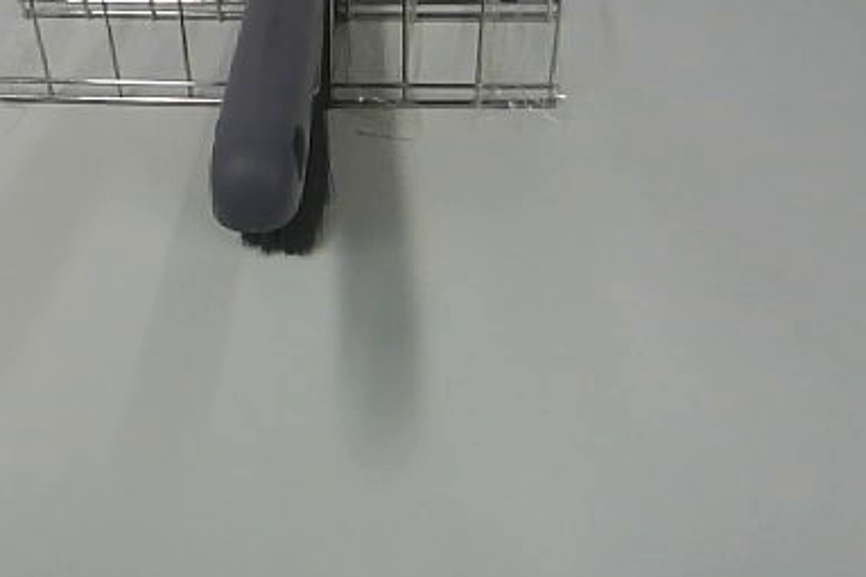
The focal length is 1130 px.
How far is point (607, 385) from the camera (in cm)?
45.2
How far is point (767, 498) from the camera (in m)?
0.41
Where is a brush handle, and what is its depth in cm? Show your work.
Pixel: (263, 132)
Endpoints: (230, 77), (315, 90)
Apparent size = √((315 − 230)² + (90 − 77)²) = 86 px
True size ≈ 2.8 cm
Distance = focal length × true size ÷ apparent size = 1130 × 2.8 ÷ 86 = 36.8 cm
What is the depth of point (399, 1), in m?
0.63
